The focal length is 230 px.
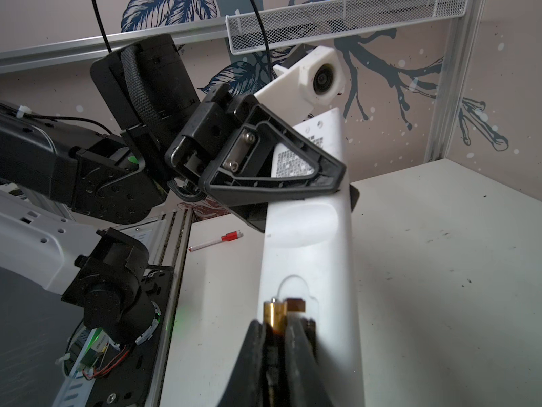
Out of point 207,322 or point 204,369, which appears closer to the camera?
point 204,369

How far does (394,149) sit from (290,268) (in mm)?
673

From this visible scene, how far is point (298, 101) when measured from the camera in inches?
7.39

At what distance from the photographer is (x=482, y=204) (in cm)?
45.5

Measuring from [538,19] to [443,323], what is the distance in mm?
549

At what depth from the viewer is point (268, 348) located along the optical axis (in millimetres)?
85

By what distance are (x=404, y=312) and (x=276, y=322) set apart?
305mm

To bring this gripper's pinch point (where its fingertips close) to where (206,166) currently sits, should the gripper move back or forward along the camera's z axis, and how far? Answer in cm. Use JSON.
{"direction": "forward", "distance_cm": 6.2}

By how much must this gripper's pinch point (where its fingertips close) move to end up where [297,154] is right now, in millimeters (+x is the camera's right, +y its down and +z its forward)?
(15, -76, 40)

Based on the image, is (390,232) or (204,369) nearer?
(204,369)

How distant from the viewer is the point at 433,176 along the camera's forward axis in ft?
1.837

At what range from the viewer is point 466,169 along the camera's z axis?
56.0 centimetres

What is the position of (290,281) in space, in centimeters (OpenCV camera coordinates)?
(0.9, 3.4, 10.8)

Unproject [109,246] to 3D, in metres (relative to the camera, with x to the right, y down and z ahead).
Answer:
(-0.205, 0.051, 0.295)

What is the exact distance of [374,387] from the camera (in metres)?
0.255

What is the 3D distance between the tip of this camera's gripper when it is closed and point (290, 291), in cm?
1.7

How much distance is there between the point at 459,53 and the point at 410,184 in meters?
0.312

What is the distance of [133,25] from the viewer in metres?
0.433

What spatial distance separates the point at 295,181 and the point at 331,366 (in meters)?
0.078

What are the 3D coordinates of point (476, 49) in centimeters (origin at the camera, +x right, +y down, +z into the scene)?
(47.6, -33.4, 51.5)

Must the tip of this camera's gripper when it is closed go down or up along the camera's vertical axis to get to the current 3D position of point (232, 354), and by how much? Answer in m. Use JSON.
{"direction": "down", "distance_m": 0.140}

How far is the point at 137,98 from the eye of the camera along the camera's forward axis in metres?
0.177

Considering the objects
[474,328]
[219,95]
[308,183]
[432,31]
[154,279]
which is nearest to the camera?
[308,183]

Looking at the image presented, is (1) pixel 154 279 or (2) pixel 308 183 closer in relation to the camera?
(2) pixel 308 183

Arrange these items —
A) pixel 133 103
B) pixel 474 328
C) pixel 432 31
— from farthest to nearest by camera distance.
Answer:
pixel 432 31 → pixel 474 328 → pixel 133 103

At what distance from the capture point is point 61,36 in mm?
421

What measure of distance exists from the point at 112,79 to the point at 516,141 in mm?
723
